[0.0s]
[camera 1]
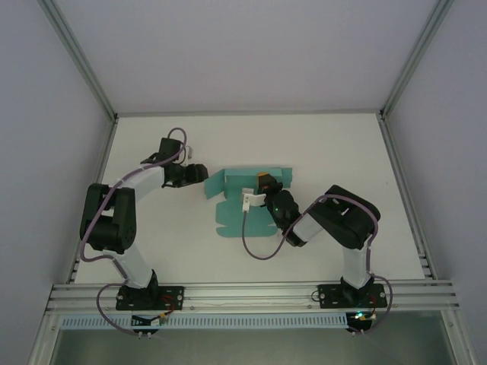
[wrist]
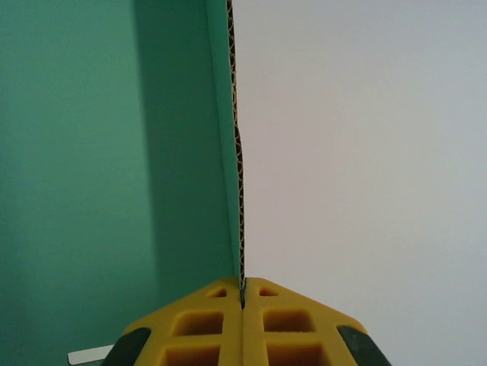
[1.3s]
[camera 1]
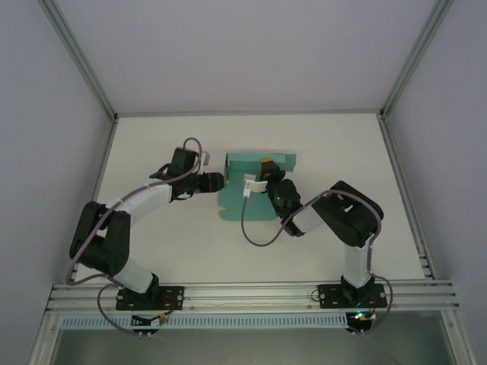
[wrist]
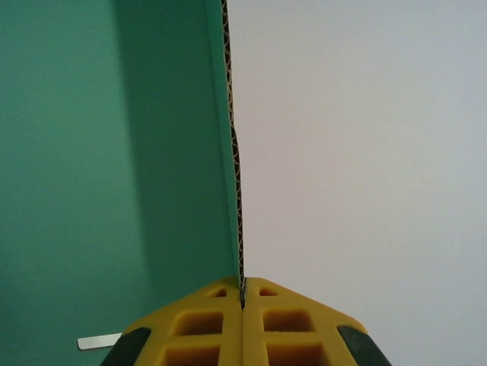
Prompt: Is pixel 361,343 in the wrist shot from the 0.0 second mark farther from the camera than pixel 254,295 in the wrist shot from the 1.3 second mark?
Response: no

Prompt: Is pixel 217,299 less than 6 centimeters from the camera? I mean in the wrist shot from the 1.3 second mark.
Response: no

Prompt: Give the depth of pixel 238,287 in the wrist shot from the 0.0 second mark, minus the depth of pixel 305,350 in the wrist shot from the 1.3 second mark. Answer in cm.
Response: 2 centimeters

